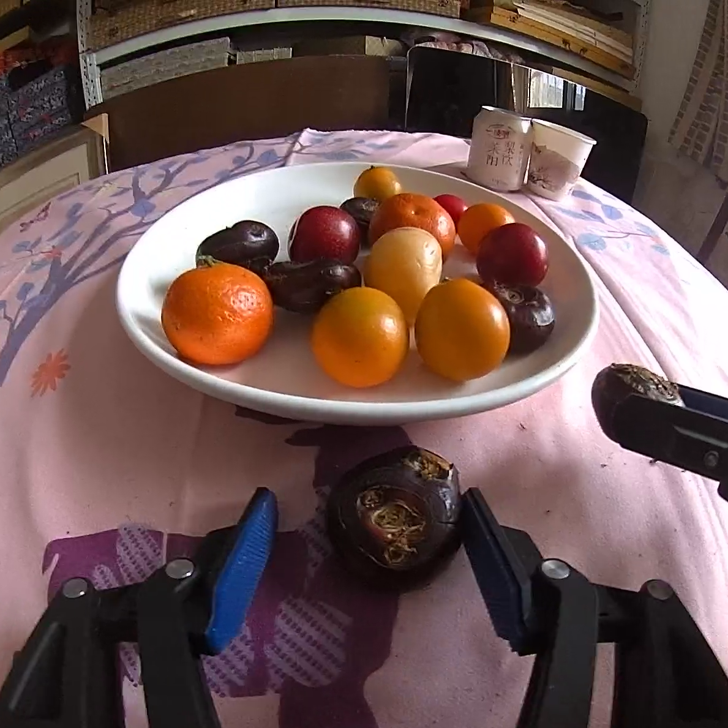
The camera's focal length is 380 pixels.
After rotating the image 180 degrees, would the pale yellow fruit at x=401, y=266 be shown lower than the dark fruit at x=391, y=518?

Yes.

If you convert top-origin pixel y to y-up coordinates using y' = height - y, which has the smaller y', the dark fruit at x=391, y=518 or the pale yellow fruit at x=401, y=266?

The dark fruit.

